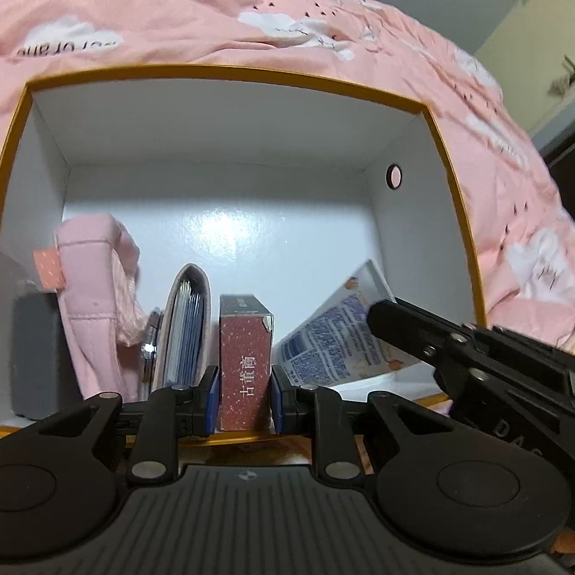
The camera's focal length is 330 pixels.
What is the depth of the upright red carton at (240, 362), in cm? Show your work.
Actual span ≈ 2.2 cm
Edge pixels: (218, 362), (270, 363)
Apparent span = √((270 − 218)² + (363 − 362)²) = 52 px
Depth = focal length × actual span ÷ apparent span = 330 × 2.2 ÷ 52 = 14.0 cm
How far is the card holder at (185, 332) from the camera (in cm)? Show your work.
Actual span ≈ 2.5 cm
Edge pixels: (160, 325), (210, 332)
Apparent span = √((210 − 160)² + (332 − 325)²) = 50 px
Depth = focal length × actual span ÷ apparent span = 330 × 2.5 ÷ 50 = 16.5 cm
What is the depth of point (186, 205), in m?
0.27
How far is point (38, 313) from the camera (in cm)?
16.5
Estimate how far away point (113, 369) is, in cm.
16.3
